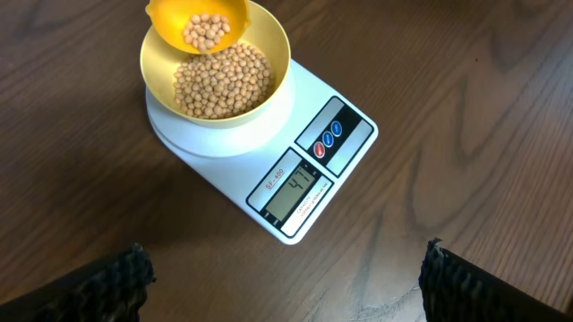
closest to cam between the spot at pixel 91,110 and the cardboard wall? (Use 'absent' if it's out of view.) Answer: absent
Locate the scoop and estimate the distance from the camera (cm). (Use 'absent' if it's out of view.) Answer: 198,21, 25.5 centimetres
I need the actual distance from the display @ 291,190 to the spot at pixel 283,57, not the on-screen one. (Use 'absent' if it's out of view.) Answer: 11.8 centimetres
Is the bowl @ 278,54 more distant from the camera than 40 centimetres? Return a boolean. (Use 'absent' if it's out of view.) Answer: false
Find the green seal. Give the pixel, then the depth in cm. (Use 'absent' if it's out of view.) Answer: absent
